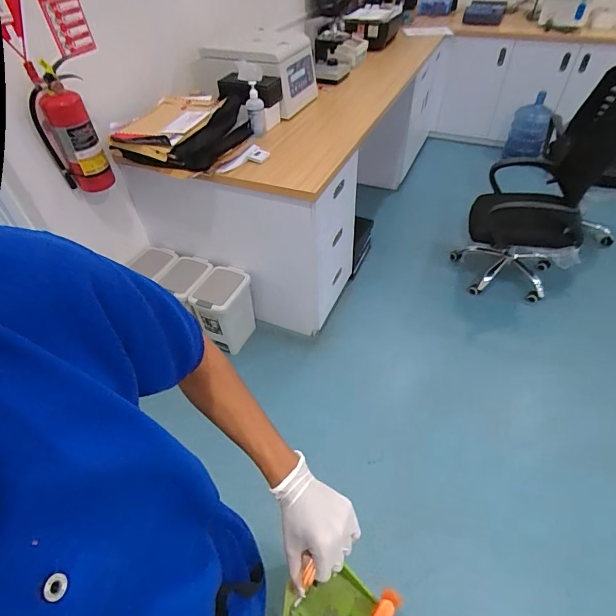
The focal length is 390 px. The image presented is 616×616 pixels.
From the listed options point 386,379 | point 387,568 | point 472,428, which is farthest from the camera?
point 386,379

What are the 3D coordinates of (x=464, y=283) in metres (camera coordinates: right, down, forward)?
(0.808, -0.129, 2.017)

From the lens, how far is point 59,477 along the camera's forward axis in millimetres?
208

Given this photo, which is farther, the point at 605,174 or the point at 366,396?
the point at 605,174

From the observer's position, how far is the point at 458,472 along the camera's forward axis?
1424 millimetres

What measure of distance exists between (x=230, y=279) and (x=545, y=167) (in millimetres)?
1716

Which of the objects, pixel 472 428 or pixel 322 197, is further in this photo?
pixel 472 428

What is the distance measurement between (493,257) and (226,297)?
1345 millimetres

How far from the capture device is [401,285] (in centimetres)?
209.4

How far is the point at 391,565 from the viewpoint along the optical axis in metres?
1.187

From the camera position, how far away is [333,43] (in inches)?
74.42

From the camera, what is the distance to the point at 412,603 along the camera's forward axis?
113.3 cm

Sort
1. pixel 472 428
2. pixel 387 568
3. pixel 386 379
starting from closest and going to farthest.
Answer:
pixel 387 568, pixel 472 428, pixel 386 379

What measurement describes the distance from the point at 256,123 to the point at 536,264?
1.507 metres

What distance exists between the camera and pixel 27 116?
1210 millimetres

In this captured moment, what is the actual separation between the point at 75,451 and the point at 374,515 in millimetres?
1281

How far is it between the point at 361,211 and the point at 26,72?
1.635 meters

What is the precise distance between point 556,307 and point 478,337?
1.408 ft

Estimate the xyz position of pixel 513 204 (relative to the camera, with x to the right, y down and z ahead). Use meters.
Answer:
(0.852, -0.429, 1.616)

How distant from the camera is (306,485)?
481mm

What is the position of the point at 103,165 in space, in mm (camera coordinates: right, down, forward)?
(-698, -486, 1334)

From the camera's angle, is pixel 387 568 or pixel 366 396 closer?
pixel 387 568

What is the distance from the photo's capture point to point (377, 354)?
186.9cm
